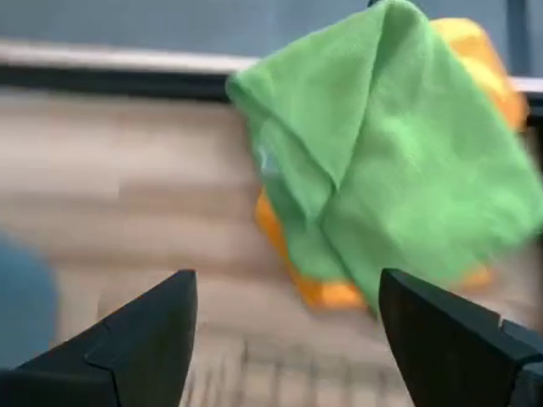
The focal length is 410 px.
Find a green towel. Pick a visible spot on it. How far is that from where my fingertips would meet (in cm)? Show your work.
Where the fingertips would meet: at (295, 287), depth ≈ 10.9 cm
Green towel: at (404, 181), depth ≈ 27.2 cm
Ahead = object depth − fingertip depth = 27.2 − 10.9 = 16.3 cm
Right of the fingertips ≈ 8.9 cm
Down from the fingertips ≈ -4.3 cm
Distance = √(ahead² + right² + down²) = √(16.3² + 8.9² + (-4.3)²) = 19.1 cm
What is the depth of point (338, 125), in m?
0.261
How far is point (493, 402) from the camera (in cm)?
6.4
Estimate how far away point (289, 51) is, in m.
0.293
